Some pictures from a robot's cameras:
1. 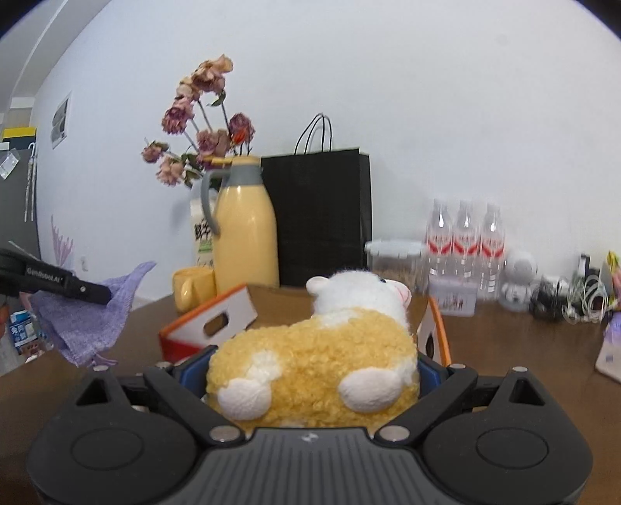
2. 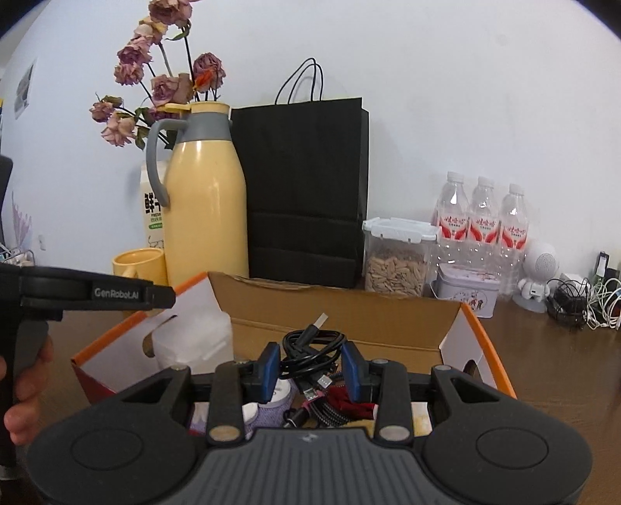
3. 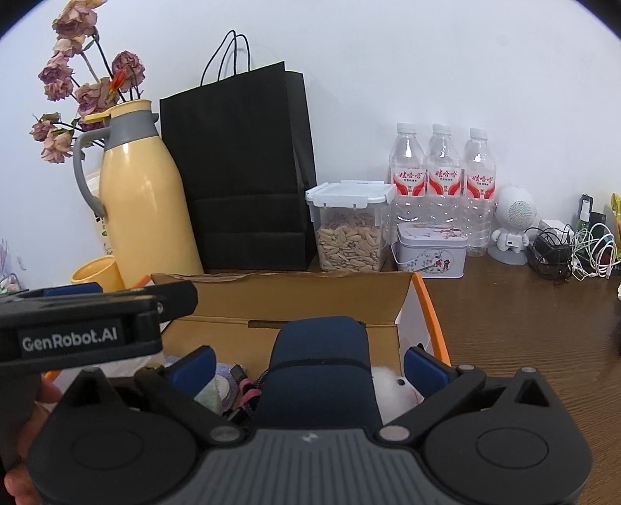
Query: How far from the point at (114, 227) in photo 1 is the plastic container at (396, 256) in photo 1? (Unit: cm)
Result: Roughly 124.8 cm.
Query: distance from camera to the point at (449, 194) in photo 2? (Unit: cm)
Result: Estimated at 46.9 cm.
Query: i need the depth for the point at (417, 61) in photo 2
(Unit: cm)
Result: 41.2 cm or so.
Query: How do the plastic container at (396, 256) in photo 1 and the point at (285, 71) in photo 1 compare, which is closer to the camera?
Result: The closer one is the plastic container at (396, 256) in photo 1.
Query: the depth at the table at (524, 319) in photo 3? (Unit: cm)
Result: About 29.6 cm.
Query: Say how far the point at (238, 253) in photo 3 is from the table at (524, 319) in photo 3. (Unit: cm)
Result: Somewhere around 45.2 cm.
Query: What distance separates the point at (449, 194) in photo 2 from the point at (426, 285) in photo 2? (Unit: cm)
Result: Best guess: 17.4 cm.
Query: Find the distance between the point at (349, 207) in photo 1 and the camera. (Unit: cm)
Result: Roughly 57.9 cm from the viewpoint.
